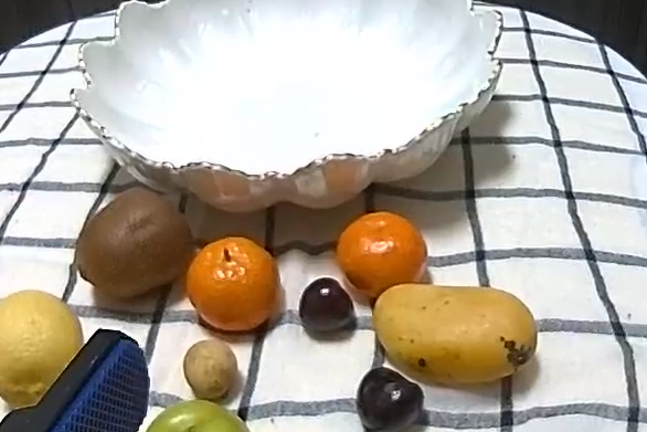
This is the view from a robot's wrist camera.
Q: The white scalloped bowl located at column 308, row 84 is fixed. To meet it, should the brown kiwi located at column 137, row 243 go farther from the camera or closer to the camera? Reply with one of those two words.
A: Farther.
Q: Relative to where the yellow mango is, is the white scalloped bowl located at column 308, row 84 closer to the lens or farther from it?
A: Farther.
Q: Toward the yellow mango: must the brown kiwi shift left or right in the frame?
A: Right.
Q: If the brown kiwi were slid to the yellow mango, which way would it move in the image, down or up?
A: Down.
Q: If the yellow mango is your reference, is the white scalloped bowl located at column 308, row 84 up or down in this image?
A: Up.
